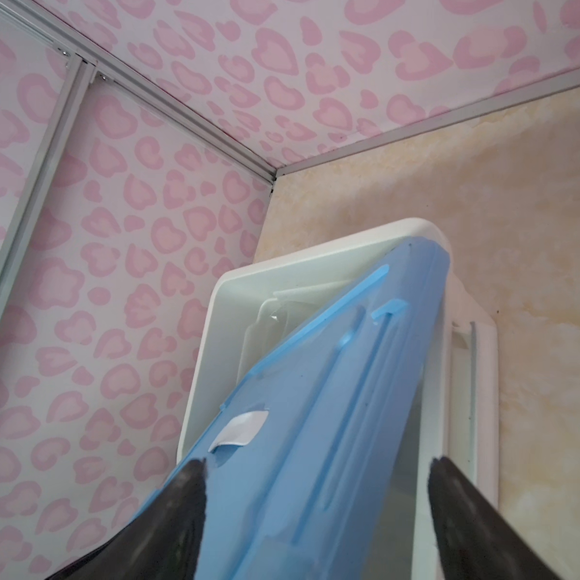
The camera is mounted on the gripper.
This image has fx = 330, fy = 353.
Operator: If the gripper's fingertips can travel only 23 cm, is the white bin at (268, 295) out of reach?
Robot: Yep
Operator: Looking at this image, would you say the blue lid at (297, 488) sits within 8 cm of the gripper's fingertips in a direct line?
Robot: Yep
